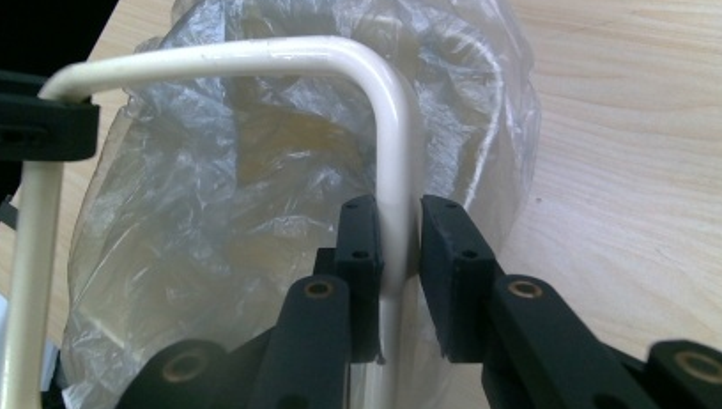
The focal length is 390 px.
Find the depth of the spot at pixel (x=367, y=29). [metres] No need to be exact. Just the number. 0.15
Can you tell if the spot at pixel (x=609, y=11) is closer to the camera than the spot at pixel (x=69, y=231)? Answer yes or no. yes
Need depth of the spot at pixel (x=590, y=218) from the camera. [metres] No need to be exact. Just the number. 0.24
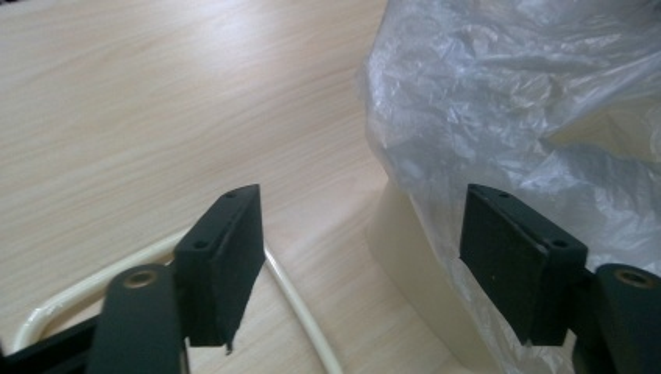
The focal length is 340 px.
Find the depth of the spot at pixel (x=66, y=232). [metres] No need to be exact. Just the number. 0.24
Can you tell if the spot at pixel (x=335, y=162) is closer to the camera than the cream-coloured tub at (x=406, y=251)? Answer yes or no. no
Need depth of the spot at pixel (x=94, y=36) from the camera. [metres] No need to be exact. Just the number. 0.33
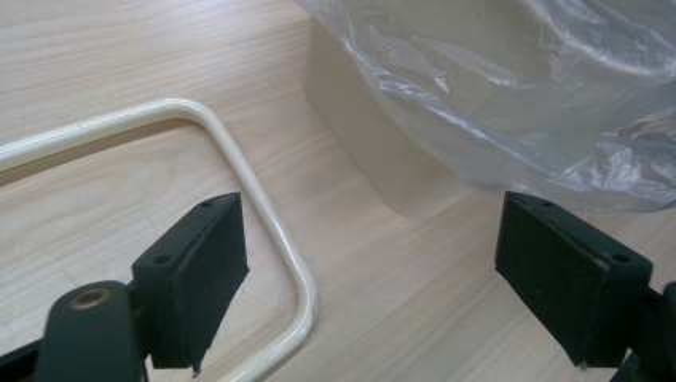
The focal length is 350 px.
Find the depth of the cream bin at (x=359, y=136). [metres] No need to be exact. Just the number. 0.21
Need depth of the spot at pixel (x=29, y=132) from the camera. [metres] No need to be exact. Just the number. 0.19
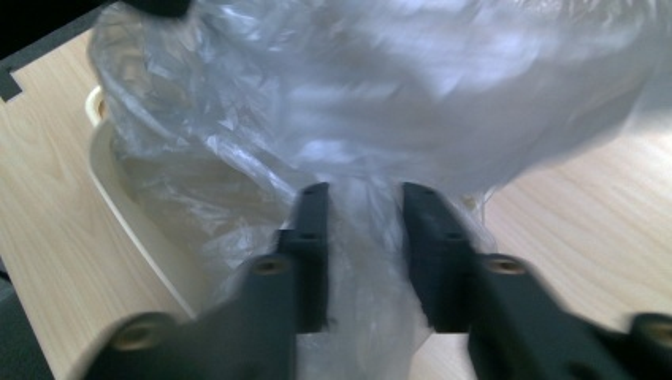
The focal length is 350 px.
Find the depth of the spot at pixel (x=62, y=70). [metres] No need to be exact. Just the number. 0.38
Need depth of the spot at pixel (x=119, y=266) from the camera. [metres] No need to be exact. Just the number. 0.28
